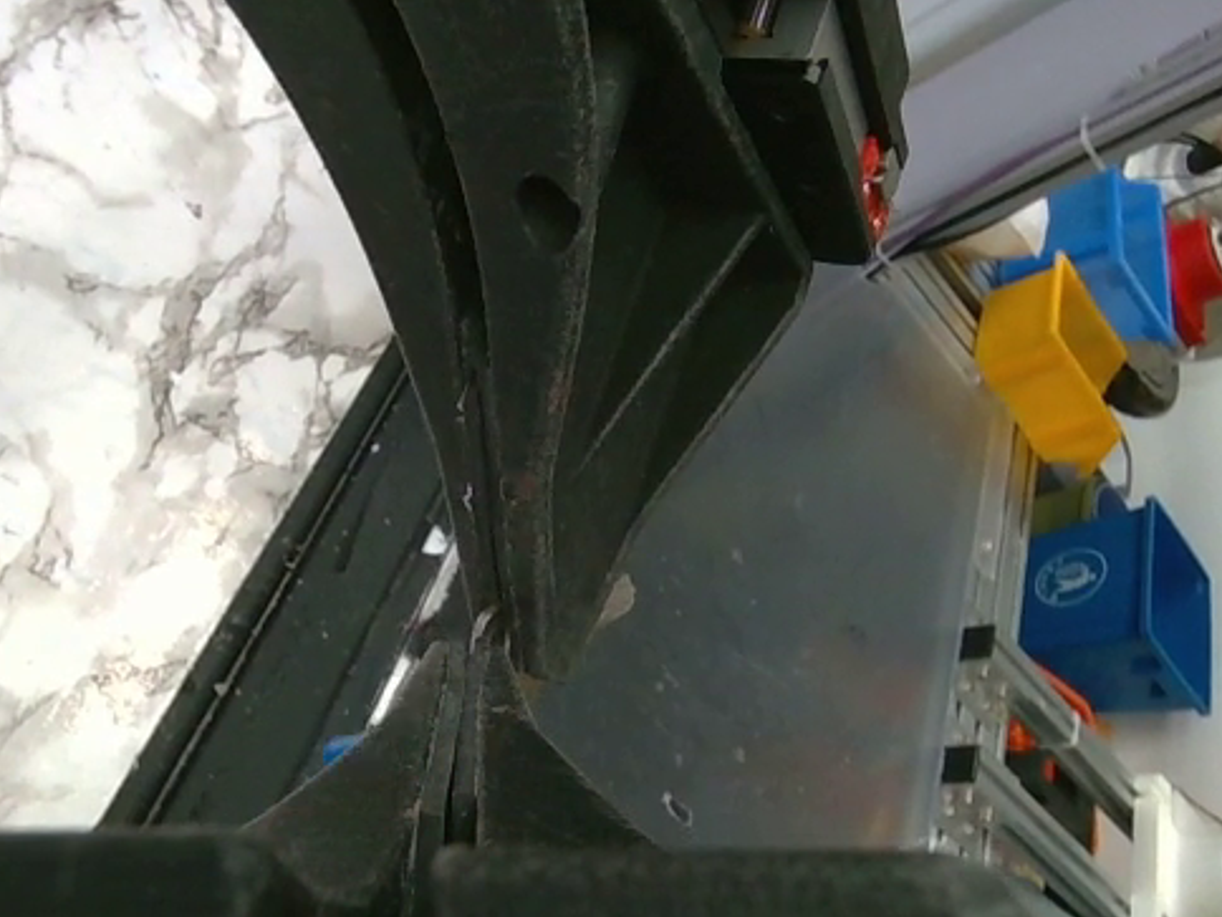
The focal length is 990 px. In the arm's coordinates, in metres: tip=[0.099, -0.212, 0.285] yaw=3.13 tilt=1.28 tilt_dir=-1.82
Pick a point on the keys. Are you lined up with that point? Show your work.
Keys: at (486, 620)
Going straight down, the gripper lands at: (28, 785)
Offset right in the image ≈ 0.002 m
Offset up in the image ≈ 0.008 m
Image right, in the arm's axes = (cos(yaw), sin(yaw)) = (cos(3.13), sin(3.13)) = (-1.000, 0.012)
Image up, in the arm's axes = (-sin(yaw), cos(yaw)) = (-0.012, -1.000)
Move = offset right × image right + offset up × image up = 0.002 × (-1.000, 0.012) + 0.008 × (-0.012, -1.000) = (-0.002, -0.008) m
Target = tip + move = (0.099, -0.212) + (-0.002, -0.008) = (0.097, -0.220) m
Length of the move = √((-0.002)² + (-0.008)²) = 0.008 m
Lined up (within 0.02 m)? 0.008 < 0.02, so yes
